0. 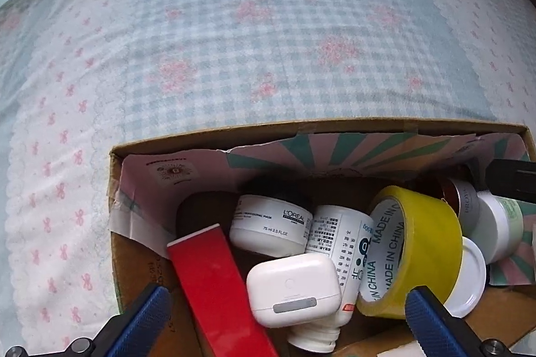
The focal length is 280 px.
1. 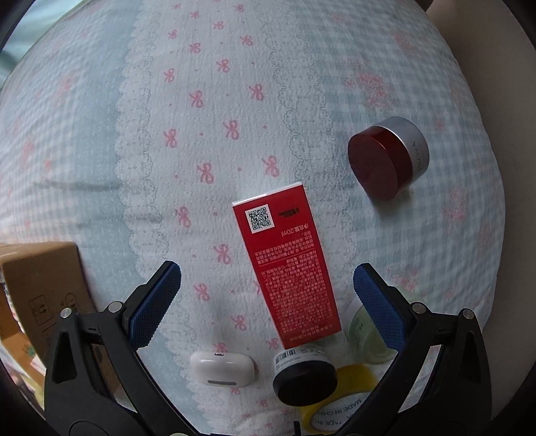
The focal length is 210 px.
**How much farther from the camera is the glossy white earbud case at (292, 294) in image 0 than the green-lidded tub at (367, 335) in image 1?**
6.2 cm

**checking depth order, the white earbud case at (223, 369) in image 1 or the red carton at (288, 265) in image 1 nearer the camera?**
the red carton

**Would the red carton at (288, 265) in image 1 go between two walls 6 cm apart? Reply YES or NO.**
YES

